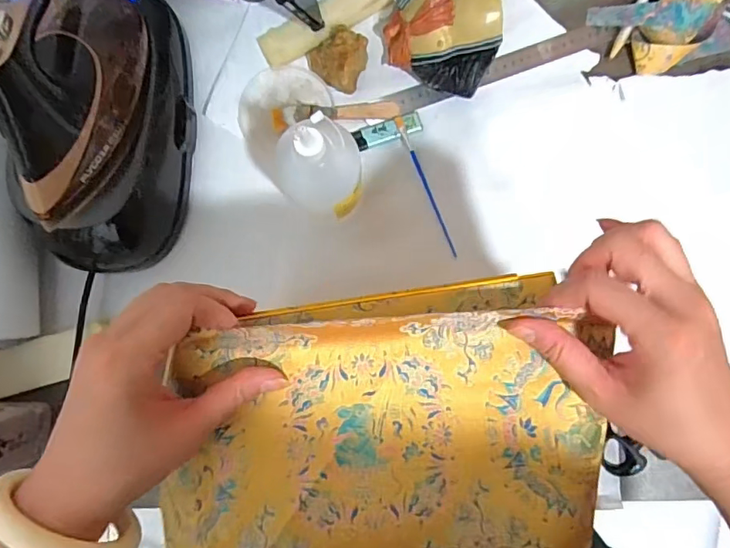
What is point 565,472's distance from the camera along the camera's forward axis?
0.293m

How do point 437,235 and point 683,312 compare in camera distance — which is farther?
point 437,235

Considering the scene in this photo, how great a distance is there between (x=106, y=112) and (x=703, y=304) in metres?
0.479

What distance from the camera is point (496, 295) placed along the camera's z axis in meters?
0.304

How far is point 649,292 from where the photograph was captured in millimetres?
257

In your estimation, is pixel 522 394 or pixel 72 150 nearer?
pixel 522 394

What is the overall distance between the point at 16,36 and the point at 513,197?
18.13 inches

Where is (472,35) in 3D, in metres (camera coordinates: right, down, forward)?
(0.108, -0.240, 0.515)

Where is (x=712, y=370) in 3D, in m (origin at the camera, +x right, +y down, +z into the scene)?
(0.169, 0.047, 0.249)

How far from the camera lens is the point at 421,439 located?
0.300 meters

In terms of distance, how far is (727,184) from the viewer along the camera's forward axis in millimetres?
552

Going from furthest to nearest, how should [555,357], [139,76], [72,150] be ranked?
[139,76] → [72,150] → [555,357]

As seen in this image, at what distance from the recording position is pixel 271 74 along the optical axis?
575mm

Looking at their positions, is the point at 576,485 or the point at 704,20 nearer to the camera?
the point at 576,485

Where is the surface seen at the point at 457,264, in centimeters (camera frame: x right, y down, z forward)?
(9.9, -1.0, 55.3)

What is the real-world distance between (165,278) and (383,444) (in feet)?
1.195

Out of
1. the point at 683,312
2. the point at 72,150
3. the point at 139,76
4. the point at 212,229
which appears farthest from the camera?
the point at 212,229

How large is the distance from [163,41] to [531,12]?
0.402 metres

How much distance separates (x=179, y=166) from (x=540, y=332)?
0.419 m

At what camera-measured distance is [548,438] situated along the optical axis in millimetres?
293

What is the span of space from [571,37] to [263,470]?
0.548m

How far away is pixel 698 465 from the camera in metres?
0.264

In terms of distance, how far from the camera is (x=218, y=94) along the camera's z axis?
567 mm
